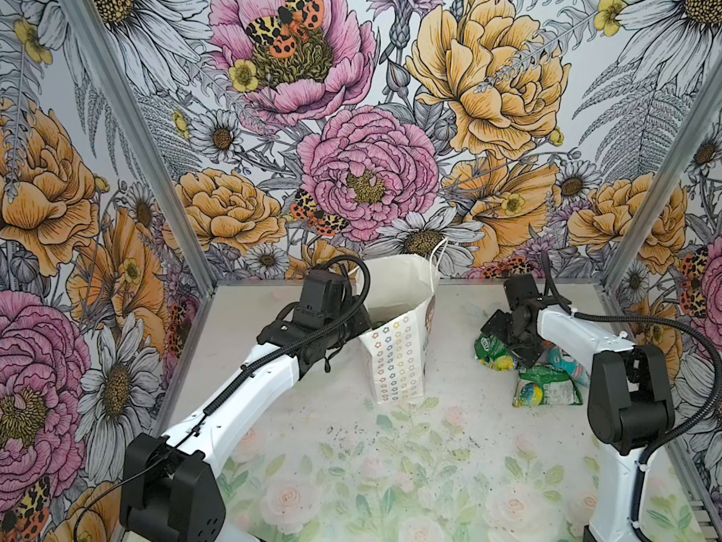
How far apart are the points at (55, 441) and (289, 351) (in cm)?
47.9
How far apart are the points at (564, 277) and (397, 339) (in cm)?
70.6
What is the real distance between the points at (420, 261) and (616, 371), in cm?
47.2
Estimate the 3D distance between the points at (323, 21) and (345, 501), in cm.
92.0
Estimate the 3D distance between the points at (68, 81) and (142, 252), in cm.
34.0
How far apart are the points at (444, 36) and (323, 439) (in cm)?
85.2
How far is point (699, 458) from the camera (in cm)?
93.4
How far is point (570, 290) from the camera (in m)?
1.25
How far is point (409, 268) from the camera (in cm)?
95.8
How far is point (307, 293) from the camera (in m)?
0.63
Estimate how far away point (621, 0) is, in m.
0.76
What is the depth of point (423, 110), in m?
0.91
